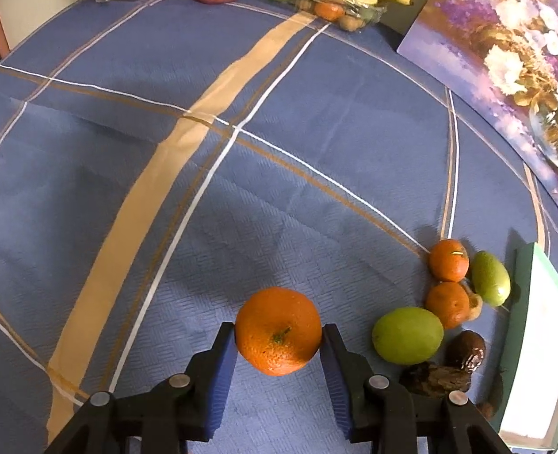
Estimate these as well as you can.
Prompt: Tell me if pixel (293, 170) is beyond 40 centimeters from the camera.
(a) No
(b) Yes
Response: (a) No

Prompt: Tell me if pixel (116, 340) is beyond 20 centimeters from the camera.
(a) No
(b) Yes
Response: (a) No

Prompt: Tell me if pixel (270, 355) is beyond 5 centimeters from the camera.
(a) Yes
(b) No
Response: (a) Yes

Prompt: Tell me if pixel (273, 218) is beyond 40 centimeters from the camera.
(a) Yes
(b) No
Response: (b) No

